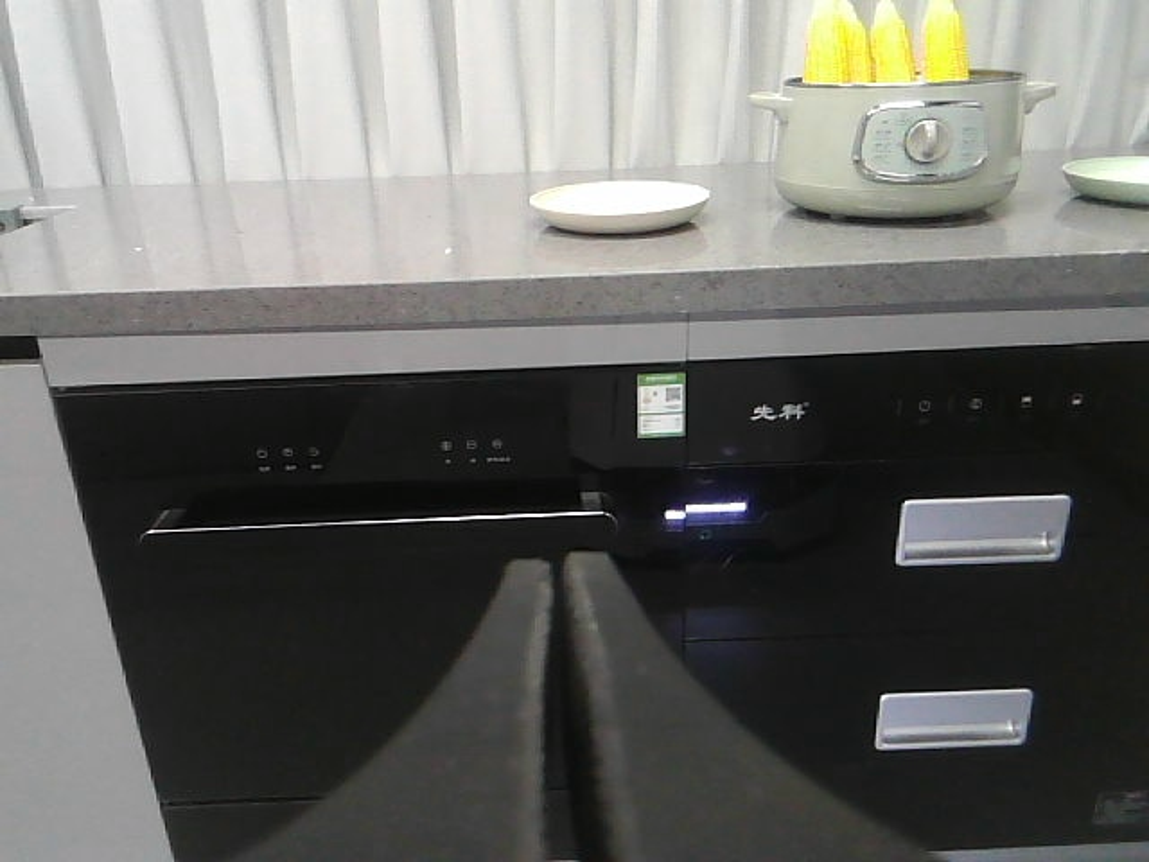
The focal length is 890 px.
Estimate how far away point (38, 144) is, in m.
1.344
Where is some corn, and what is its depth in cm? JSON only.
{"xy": [947, 54], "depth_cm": 94.7}
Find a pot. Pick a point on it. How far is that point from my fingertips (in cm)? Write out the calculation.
Where the fingertips would meet: at (556, 617), depth ≈ 12.0 cm
Pot: at (871, 151), depth ≈ 84.9 cm
Ahead = object depth - fingertip depth = 84.9 - 12.0 = 72.9 cm
Right of the fingertips ≈ 30.1 cm
Down from the fingertips ≈ -26.2 cm
Total distance = sqrt(ahead^2 + right^2 + down^2) = sqrt(72.9^2 + 30.1^2 + (-26.2)^2) = 83.1 cm
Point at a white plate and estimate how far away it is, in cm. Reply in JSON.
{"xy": [629, 198], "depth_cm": 103.3}
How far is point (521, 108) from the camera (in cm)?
133.8
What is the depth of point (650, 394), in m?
0.827
